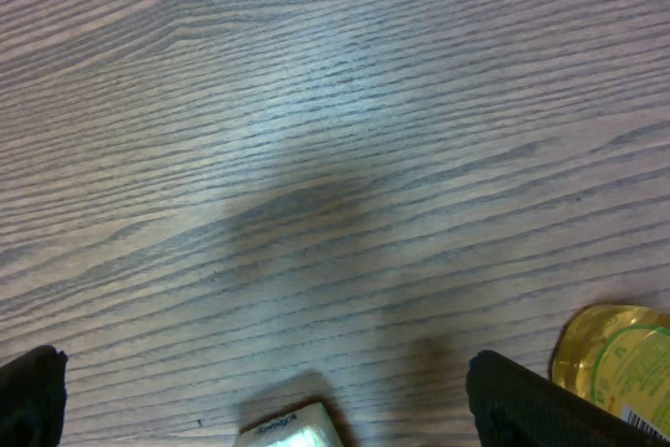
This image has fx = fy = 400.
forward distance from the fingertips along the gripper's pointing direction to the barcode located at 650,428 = 2.4 cm.
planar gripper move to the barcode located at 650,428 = 12.7 cm right / 4.9 cm down.
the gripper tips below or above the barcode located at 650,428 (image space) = Above.
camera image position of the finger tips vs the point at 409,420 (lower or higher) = Higher.
